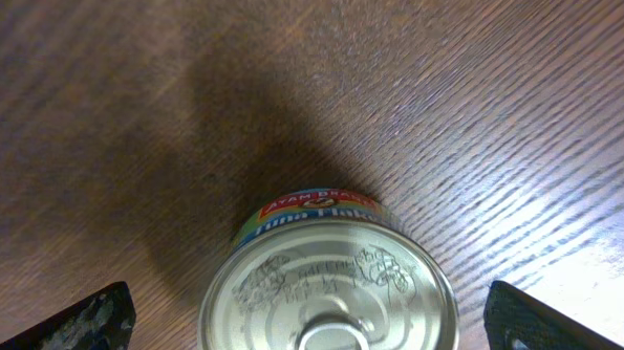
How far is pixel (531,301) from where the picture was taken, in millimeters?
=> 76 mm
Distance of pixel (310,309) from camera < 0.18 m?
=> yes
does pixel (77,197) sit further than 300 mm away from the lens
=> no
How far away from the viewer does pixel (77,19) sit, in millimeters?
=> 104 mm
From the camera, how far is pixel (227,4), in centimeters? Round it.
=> 10 cm
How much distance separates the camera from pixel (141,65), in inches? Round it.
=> 4 in
